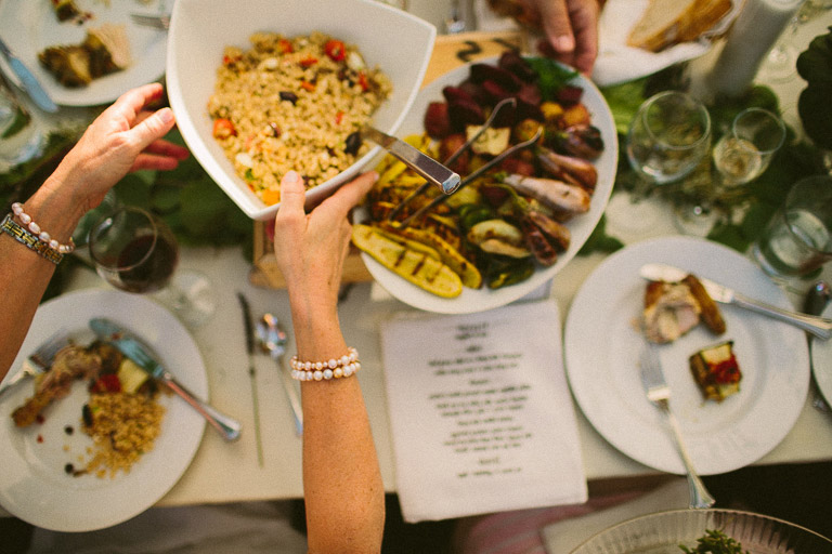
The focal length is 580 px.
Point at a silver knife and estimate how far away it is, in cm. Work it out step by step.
Location: (163, 374)
Edges: (91, 319), (238, 437)
Size in pixels = sqrt((238 - 91)^2 + (437 - 319)^2) = 189 px
True size: about 20.1 cm
Distance = focal length * true size / size in pixels = 580 * 20.1 / 189 = 61.7 cm
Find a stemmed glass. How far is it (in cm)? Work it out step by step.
Location: (663, 147)
Edges: (625, 226), (688, 94)
Size in pixels = sqrt((688 - 625)^2 + (226 - 94)^2) = 146 px
True size: about 16.7 cm
Distance = focal length * true size / size in pixels = 580 * 16.7 / 146 = 66.3 cm
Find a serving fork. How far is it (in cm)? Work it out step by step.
Location: (662, 403)
Edges: (645, 346), (703, 506)
Size in pixels = sqrt((703 - 645)^2 + (506 - 346)^2) = 170 px
True size: about 18.0 cm
Distance = focal length * true size / size in pixels = 580 * 18.0 / 170 = 61.4 cm
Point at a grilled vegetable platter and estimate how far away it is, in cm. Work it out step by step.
Location: (502, 190)
Edges: (395, 297), (584, 78)
Size in pixels = sqrt((584 - 395)^2 + (297 - 78)^2) = 289 px
True size: about 30.3 cm
Distance = focal length * true size / size in pixels = 580 * 30.3 / 289 = 60.8 cm
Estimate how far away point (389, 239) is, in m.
0.590
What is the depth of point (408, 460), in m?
0.628
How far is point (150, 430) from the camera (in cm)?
60.0
